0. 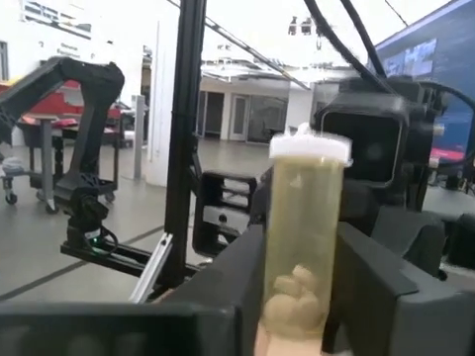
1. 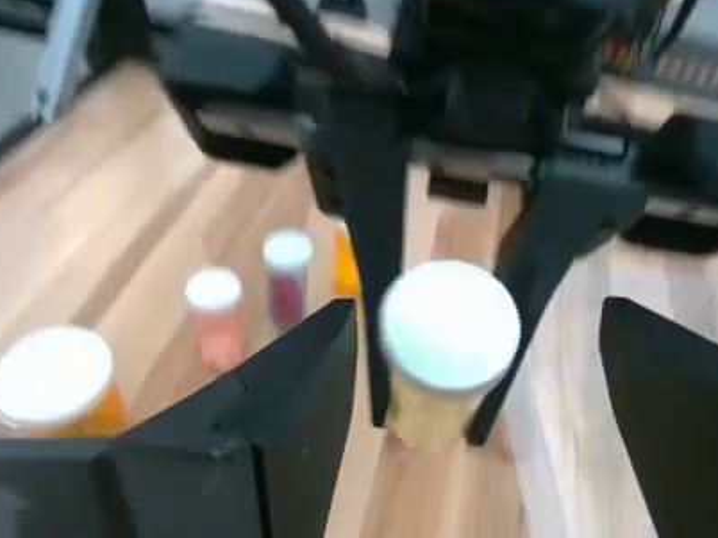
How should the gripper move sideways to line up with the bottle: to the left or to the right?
left

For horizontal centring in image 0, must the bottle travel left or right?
left

